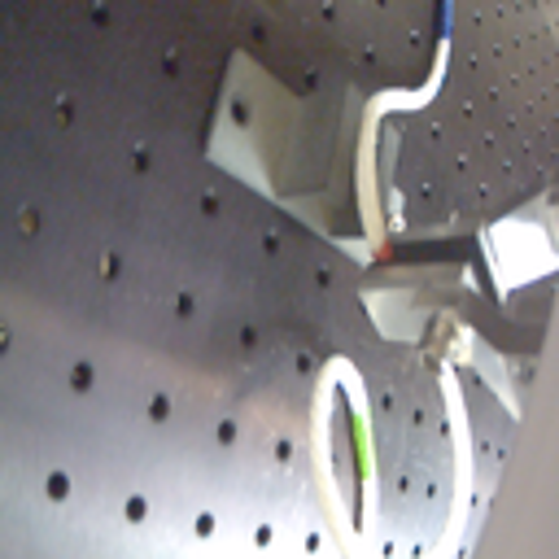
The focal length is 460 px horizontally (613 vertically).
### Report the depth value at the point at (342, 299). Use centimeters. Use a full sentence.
The range from the camera to the point at (342, 299) is 17.0 centimeters.

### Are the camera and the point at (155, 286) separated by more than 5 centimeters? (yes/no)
Yes.

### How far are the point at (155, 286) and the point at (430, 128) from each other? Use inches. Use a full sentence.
A straight line from the point at (155, 286) to the point at (430, 128) would be 5.4 inches long.

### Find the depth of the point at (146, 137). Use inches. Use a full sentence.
The point at (146, 137) is at a depth of 4.9 inches.

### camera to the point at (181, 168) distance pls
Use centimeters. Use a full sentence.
From the viewpoint of this photo, the point at (181, 168) is 13.1 centimeters away.

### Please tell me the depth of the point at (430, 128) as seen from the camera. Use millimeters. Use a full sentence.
The distance from the camera to the point at (430, 128) is 201 millimeters.

